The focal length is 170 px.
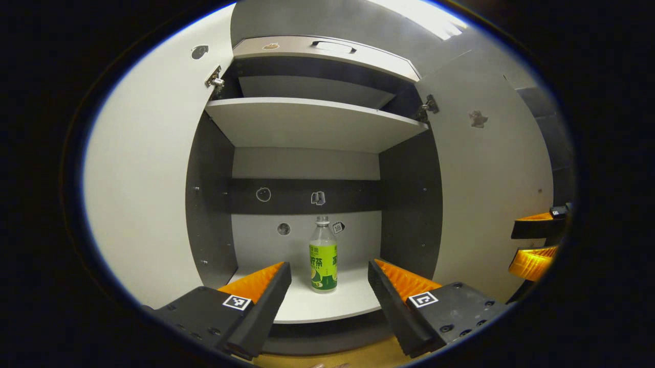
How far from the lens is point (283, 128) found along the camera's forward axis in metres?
0.372

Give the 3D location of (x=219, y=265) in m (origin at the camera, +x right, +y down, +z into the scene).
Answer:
(-0.258, 0.216, 0.283)

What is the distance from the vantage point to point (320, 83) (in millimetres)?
393

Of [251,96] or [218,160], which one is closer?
[218,160]

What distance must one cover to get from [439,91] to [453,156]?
186 mm

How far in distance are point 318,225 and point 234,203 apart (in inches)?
11.03

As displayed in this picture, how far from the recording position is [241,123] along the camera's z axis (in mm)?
316

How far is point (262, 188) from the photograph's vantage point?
464mm

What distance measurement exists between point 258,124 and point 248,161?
17.3cm

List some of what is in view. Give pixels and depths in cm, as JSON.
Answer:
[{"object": "cabinet", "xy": [307, 122], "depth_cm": 35.1}, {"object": "bottle", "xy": [323, 254], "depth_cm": 32.8}]

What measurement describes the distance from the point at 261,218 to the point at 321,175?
9.45 inches

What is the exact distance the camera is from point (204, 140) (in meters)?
0.248

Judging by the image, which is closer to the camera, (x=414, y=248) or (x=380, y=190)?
(x=414, y=248)

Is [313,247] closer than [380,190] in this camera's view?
Yes

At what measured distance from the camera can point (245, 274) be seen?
389mm

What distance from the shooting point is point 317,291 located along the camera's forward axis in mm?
324

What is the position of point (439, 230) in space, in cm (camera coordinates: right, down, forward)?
(25.4, 11.6, 29.6)

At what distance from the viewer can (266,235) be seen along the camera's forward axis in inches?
17.72
